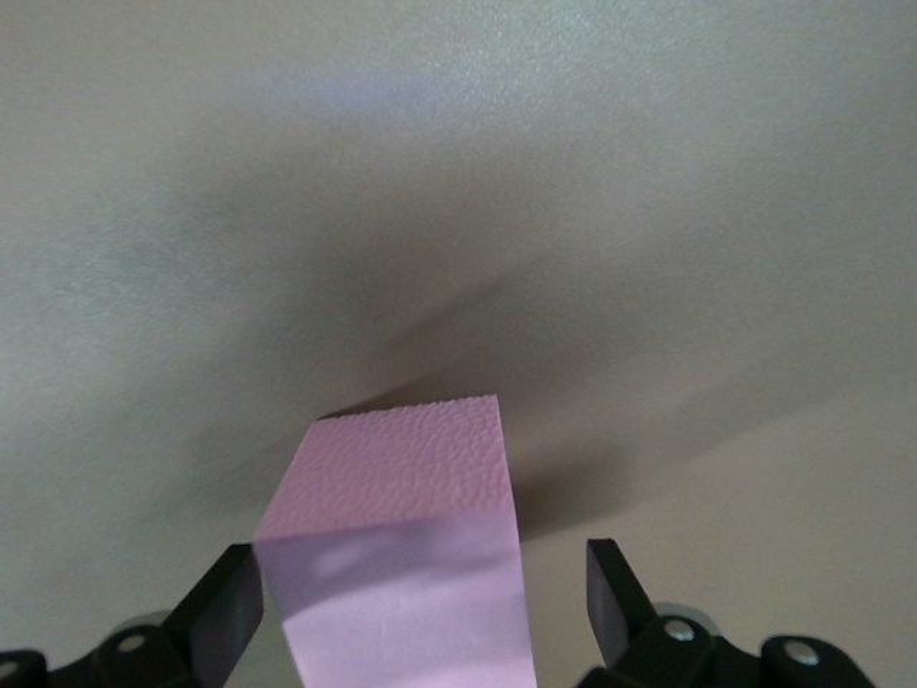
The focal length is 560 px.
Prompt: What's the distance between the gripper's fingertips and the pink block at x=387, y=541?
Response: It measures 2 in.

